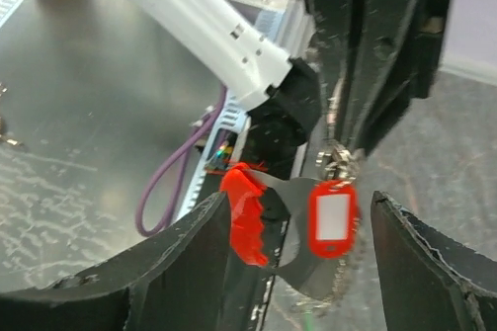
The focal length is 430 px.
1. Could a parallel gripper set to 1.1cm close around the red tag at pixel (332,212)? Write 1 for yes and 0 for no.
0
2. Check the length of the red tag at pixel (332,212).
3.7cm
